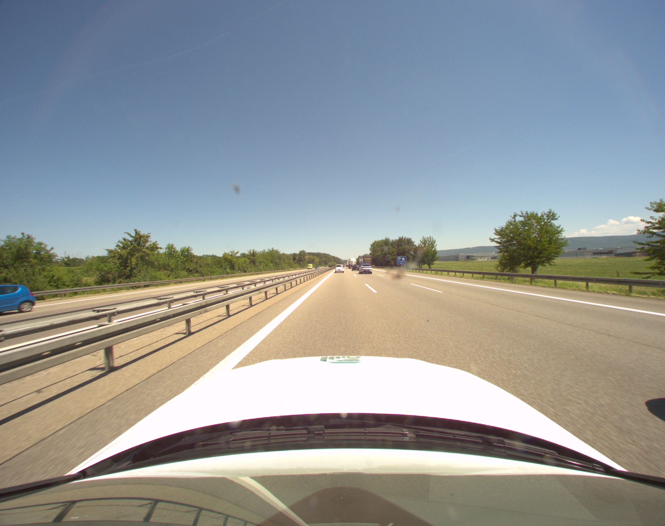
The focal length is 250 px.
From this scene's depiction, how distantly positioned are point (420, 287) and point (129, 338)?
585 inches

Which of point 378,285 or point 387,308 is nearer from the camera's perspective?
point 387,308

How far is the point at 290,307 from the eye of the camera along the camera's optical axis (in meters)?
9.01

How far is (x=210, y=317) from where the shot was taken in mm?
7874

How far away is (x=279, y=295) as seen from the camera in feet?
42.4

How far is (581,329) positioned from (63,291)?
74.2ft

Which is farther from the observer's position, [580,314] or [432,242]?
[432,242]

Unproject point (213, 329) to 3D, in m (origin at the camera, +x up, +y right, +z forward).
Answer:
(-1.63, -3.03, 6.10)

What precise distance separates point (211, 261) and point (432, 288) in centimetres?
4994

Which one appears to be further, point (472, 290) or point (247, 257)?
point (247, 257)

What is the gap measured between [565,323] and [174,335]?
9455mm

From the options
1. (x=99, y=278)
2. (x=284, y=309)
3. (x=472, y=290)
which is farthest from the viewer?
(x=99, y=278)

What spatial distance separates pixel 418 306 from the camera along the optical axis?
896cm

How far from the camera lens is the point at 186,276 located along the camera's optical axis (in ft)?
133

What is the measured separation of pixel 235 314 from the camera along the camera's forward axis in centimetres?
802

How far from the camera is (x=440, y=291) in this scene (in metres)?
13.7

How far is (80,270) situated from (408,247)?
65.1m

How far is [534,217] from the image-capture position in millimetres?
24472

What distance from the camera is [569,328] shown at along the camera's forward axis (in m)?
5.67

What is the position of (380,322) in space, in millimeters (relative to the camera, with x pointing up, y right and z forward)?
(-1572, 1124, 6480)

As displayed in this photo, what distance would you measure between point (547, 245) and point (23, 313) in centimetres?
3604

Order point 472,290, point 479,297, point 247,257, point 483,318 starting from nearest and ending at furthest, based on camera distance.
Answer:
1. point 483,318
2. point 479,297
3. point 472,290
4. point 247,257

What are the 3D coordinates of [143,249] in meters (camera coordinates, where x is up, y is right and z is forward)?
(1.54, -24.27, 31.14)
